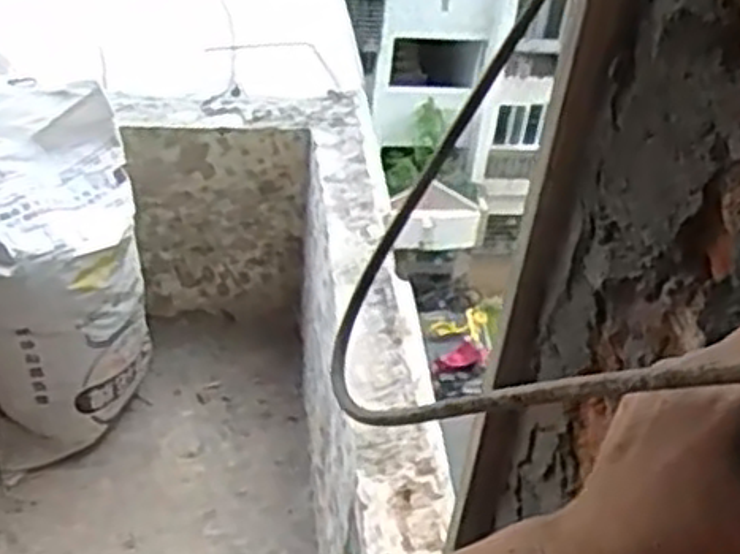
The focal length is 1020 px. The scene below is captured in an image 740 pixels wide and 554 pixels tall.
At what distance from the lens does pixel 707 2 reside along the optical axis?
41.6 centimetres

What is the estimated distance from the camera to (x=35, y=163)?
5.715ft

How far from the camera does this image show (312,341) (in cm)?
181.8

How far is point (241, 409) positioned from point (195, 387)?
10.6 cm

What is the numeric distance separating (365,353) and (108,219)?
565mm

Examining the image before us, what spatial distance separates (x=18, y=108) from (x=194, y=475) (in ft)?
2.420

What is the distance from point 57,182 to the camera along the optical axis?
68.79 inches

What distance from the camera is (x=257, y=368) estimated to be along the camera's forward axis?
2098 mm

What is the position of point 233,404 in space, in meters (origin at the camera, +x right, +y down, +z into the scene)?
(-0.275, 0.258, 2.064)

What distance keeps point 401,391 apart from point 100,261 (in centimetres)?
62.1

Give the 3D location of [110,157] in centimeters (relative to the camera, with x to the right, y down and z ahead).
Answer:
(-45.9, -21.1, 180.5)

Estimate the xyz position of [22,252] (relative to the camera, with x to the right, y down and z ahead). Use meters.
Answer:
(-0.557, -0.039, 1.641)

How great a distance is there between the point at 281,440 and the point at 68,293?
0.534m

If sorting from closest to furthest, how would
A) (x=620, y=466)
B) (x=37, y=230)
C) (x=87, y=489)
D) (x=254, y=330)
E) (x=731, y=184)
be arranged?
1. (x=620, y=466)
2. (x=731, y=184)
3. (x=37, y=230)
4. (x=87, y=489)
5. (x=254, y=330)

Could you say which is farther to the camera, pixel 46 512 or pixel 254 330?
pixel 254 330

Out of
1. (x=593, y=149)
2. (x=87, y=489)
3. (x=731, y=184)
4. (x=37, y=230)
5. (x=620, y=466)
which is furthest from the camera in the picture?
(x=87, y=489)

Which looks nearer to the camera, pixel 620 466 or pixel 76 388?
pixel 620 466

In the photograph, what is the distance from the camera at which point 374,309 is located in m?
1.584

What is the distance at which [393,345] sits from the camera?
1471 millimetres

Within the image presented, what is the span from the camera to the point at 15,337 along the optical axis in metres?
1.735

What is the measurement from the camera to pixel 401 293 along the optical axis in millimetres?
1599

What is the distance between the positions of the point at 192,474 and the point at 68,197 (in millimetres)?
566
